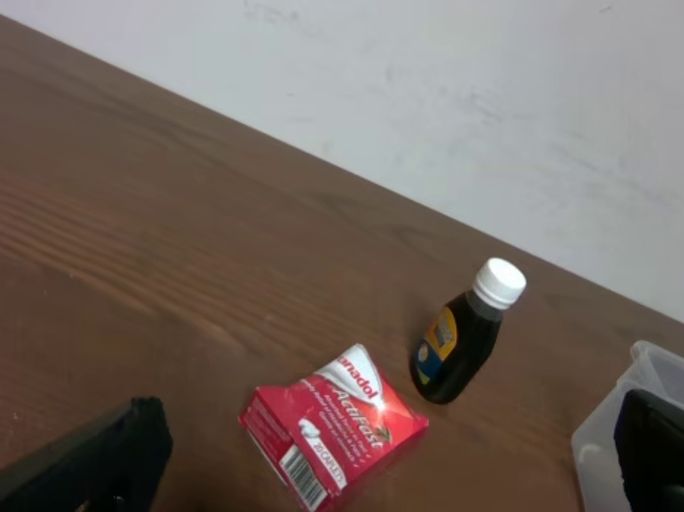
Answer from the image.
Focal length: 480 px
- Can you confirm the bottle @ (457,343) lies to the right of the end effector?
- Yes.
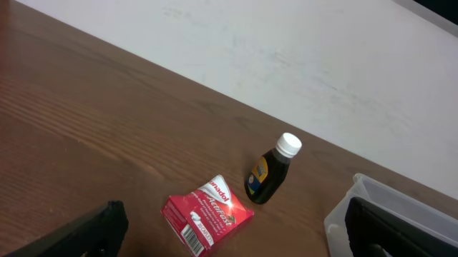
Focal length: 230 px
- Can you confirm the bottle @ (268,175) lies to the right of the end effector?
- Yes.
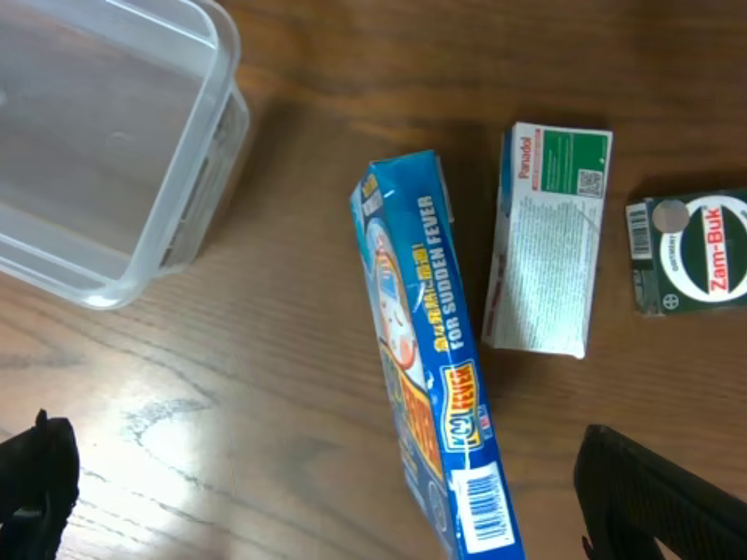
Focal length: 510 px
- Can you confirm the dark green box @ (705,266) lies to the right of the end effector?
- Yes.
